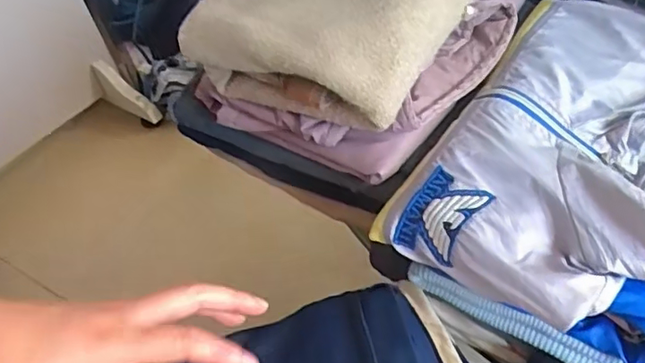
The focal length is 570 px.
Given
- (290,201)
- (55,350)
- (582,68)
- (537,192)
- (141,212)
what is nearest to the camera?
(55,350)

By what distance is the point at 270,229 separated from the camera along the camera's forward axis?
1081mm

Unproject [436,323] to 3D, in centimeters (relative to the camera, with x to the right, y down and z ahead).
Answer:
(7.5, 9.3, 36.9)

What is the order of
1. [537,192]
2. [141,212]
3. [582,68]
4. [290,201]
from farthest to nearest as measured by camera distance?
1. [141,212]
2. [290,201]
3. [582,68]
4. [537,192]

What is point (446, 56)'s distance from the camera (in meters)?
0.468

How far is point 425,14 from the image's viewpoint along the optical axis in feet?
1.333

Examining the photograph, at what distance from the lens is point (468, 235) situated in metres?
0.362

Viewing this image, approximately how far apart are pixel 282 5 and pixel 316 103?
0.258 ft

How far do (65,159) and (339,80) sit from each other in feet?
3.198

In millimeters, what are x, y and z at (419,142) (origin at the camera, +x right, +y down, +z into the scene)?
(76, -30, 439)

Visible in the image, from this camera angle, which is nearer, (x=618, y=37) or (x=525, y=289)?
(x=525, y=289)

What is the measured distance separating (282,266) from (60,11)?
0.658 meters

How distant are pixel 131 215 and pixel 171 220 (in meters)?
0.083

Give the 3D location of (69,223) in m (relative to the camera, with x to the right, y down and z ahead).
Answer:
(-0.479, 0.080, 1.162)

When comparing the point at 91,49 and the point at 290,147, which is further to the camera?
the point at 91,49

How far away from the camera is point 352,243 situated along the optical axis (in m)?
1.034

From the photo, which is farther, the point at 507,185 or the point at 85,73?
the point at 85,73

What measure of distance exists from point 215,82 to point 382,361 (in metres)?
0.262

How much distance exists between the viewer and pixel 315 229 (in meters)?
1.046

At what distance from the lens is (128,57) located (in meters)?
1.244

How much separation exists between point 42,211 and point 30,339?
3.029 feet

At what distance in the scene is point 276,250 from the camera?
1.094 meters

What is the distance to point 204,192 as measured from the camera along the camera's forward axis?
1149mm
